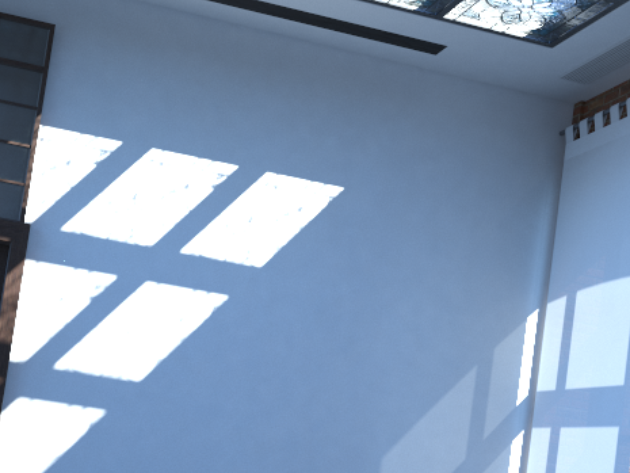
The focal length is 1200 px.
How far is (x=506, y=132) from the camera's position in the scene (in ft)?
28.1

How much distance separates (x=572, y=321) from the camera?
314 inches

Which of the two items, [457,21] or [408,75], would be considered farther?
[408,75]

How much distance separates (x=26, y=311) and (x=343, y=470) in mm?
2305

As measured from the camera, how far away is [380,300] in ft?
26.5

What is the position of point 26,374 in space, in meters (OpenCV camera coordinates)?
(-1.78, 0.84, 7.27)

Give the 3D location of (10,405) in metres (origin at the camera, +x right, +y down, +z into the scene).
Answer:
(-1.87, 1.03, 7.21)

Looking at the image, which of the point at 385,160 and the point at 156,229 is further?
the point at 385,160

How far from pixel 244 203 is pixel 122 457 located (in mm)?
1827

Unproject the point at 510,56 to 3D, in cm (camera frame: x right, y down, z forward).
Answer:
(125, -114, 804)

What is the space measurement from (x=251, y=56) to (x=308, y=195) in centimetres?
98

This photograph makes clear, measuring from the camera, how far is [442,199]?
8.34 metres

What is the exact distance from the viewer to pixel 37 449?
722cm

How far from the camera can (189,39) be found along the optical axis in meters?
7.95

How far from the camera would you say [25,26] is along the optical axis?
24.9 ft

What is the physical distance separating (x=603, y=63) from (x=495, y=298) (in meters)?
1.67

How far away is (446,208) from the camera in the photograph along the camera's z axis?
8.34 m

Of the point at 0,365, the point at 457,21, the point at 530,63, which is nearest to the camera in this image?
the point at 0,365

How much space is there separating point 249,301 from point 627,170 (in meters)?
2.50

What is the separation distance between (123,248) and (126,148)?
64 centimetres

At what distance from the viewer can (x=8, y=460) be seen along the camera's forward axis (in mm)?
7155

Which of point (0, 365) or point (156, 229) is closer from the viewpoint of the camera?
point (0, 365)

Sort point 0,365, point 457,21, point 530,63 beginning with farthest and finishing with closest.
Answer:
point 530,63 > point 457,21 > point 0,365
